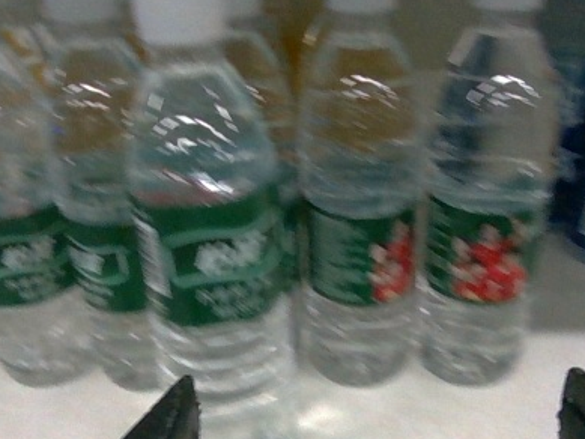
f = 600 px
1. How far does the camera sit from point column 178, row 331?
Roughly 24.5cm
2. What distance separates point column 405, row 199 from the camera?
Roughly 29.8cm
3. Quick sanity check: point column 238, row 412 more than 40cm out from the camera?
No
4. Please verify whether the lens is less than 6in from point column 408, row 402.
No
